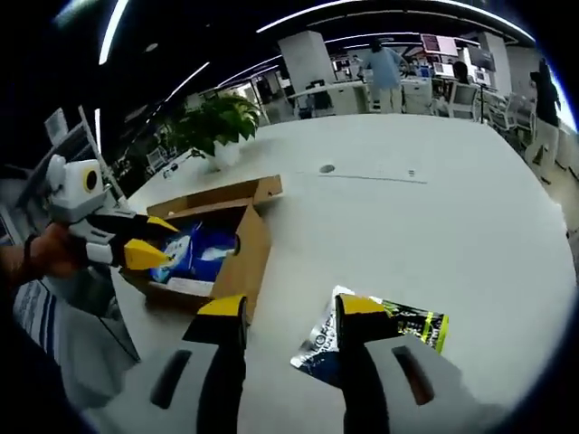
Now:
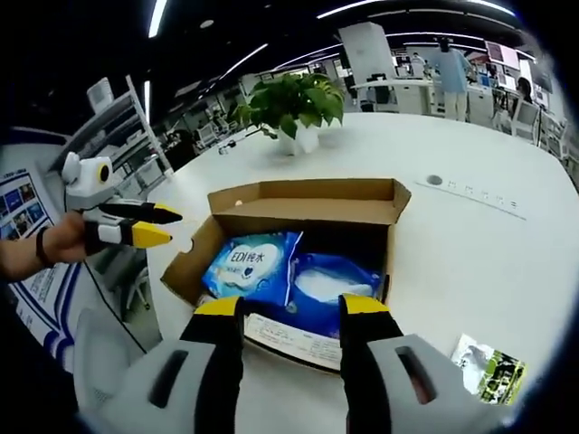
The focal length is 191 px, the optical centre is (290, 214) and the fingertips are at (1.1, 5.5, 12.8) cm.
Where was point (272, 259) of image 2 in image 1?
[187, 244]
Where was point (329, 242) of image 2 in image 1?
[220, 226]
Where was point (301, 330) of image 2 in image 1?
[195, 280]
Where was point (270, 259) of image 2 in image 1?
[186, 244]
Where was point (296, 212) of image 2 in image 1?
[202, 210]
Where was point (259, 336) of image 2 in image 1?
[171, 288]
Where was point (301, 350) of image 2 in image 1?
[192, 290]
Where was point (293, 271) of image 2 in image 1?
[194, 247]
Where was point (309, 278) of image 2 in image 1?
[209, 251]
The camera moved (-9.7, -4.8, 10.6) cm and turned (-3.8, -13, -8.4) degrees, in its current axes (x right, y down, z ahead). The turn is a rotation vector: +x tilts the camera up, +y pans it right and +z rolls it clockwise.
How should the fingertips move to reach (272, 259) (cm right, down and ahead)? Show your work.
Same point in image 1: (187, 244)
Lens distortion: noticeable, but triangulation still works here
Without the rotation = (187, 244) rotated by (3.8, 13, 8.4) degrees = (236, 218)
Shift in y = 218 - 259 = -41 px
Pixels from centre = 218 - 214 = 4 px
Depth = (focal length * move down - pixels from centre * move ahead) / shift = (191 * (-4.8) - 4 * 10.6) / (-41) = (-916.8 - 42.4) / (-41) = -959.2 / (-41) = 23.4 cm
Right of the camera: about -2.2 cm
Down from the camera: about 5.7 cm
Offset = (right, down, depth) - fingertips = (-2.2, 5.7, 23.4) - (1.1, 5.5, 12.8) = (-3.3, 0.2, 10.6) cm
Would closing now pinch that exact spot? no
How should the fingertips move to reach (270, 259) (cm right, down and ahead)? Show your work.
Same point in image 1: (186, 244)
Lens distortion: noticeable, but triangulation still works here
Without the rotation = (186, 244) rotated by (3.8, 13, 8.4) degrees = (235, 218)
Shift in y = 218 - 259 = -41 px
Pixels from centre = 218 - 214 = 4 px
Depth = (focal length * move down - pixels from centre * move ahead) / shift = (191 * (-4.8) - 4 * 10.6) / (-41) = (-916.8 - 42.4) / (-41) = -959.2 / (-41) = 23.4 cm
Right of the camera = (x - centre x) * depth / focal length = (270 - 290) * 23.4 / 191 = -2.5 cm
Down from the camera = (y - centre y) * depth / focal length = (259 - 214) * 23.4 / 191 = 5.5 cm
Offset = (right, down, depth) - fingertips = (-2.5, 5.5, 23.4) - (1.1, 5.5, 12.8) = (-3.6, 0.0, 10.6) cm
Would closing now pinch that exact spot? no
